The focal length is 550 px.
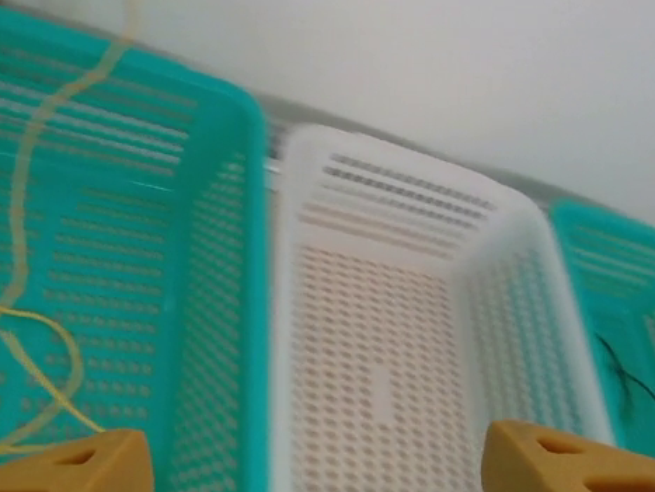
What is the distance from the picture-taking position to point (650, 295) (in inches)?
25.65

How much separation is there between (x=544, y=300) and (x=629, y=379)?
22.2cm

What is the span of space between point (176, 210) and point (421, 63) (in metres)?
0.263

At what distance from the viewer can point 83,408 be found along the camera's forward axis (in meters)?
0.343

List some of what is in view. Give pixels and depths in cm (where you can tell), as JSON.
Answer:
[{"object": "pale yellow cable", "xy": [18, 212]}, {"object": "white basket", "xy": [383, 394], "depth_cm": 45.2}]

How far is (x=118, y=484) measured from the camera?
80 millimetres

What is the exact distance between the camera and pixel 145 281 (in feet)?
1.333

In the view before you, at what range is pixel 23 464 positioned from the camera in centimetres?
7.7

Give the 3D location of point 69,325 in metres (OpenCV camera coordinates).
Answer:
(-0.176, 0.054, 0.365)

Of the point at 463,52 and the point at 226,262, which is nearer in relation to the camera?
the point at 226,262

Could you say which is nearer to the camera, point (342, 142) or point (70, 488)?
point (70, 488)

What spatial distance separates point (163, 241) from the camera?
0.429 m

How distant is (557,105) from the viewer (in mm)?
560

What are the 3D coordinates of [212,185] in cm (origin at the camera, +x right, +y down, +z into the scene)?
(-8.9, -4.7, 42.2)

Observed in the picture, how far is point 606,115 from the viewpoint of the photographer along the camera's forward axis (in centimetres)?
57.3

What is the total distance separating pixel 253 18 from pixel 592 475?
47.0cm

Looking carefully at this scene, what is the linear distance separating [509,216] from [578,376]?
0.155 m

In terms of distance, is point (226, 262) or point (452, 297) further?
point (452, 297)
